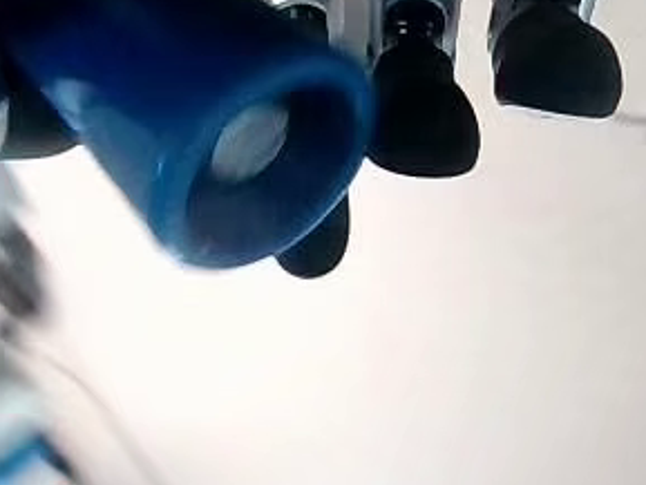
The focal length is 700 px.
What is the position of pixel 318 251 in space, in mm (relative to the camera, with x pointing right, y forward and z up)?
(-1, 118, -1)

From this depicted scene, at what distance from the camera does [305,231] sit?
8.4 centimetres

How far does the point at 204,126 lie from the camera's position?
2.67 inches

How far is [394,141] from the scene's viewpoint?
4.77 inches

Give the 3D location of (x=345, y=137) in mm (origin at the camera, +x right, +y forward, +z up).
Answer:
(3, 82, 12)

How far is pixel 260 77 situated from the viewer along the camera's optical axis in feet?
0.231

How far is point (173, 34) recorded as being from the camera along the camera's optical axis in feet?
0.228

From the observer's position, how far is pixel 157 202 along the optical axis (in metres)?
0.069

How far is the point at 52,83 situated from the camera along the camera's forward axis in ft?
0.245

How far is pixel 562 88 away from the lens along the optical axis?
0.112 m

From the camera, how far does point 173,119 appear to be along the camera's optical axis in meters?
0.067
